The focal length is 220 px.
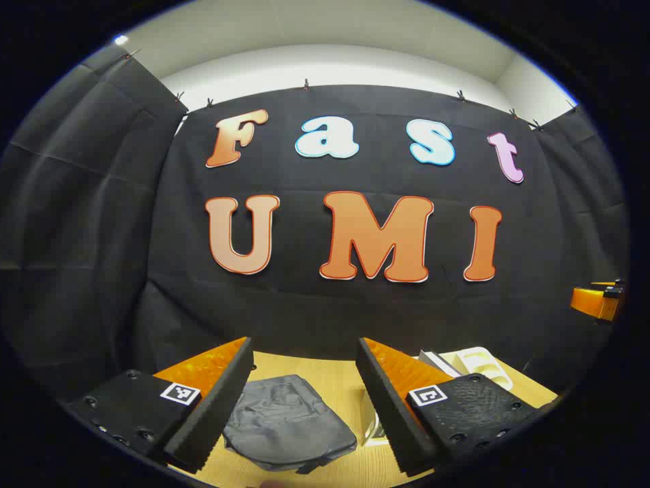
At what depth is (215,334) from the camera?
30.05 inches

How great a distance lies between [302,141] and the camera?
27.52 inches

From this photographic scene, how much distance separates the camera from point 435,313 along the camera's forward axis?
0.699 metres

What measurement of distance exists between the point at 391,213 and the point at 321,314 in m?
0.452

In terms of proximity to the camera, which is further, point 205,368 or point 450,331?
point 450,331

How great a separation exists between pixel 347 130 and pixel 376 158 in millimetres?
164

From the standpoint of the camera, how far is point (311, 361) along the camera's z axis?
0.734 meters

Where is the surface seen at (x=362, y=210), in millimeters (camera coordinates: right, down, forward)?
(122, -122, 683)

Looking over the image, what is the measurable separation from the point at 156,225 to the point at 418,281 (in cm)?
108.9

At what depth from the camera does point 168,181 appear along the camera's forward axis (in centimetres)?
73.7

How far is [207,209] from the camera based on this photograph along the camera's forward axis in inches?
28.57

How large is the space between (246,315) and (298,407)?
44.5cm

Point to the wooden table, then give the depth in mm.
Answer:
[338, 385], 569 mm

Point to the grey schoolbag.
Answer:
[286,424]

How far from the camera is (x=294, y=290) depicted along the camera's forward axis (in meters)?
0.721

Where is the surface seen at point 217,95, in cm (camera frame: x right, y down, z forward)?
(-52.3, -87.9, 76.1)

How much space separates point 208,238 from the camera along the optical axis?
2.435ft

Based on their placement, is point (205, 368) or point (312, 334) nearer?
point (205, 368)
